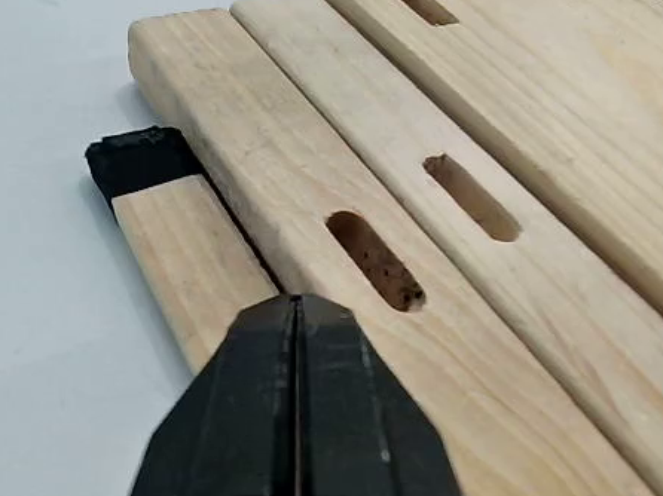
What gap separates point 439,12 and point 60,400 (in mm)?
176

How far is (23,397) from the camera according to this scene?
0.09 metres

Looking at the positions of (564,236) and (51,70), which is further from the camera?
(51,70)

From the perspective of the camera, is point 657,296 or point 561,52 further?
point 561,52

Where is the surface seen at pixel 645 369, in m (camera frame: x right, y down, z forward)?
(0.065, 0.025, 0.099)

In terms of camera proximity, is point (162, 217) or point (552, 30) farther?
point (552, 30)

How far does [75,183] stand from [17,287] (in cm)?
3.6

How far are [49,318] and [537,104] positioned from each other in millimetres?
149

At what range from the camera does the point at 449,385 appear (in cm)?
8.8

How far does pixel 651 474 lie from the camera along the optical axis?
0.09m

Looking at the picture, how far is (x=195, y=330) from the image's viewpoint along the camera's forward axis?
9.8 centimetres

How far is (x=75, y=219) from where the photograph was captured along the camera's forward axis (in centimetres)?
11.7

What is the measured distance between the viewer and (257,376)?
6.6 centimetres

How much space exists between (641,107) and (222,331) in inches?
5.95

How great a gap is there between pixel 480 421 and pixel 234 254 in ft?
0.21

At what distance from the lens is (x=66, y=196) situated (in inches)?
4.77

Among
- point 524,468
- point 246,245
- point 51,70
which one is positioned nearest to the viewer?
point 524,468

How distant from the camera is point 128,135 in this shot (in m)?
0.13

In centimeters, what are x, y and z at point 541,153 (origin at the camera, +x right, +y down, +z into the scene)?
(5.8, -2.6, 13.3)

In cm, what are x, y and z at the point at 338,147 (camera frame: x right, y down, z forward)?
(0.2, -2.7, 12.3)

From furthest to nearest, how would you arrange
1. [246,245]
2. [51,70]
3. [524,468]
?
[51,70] > [246,245] > [524,468]

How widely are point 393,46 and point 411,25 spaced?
0.042 ft

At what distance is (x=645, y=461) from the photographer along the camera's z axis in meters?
0.09
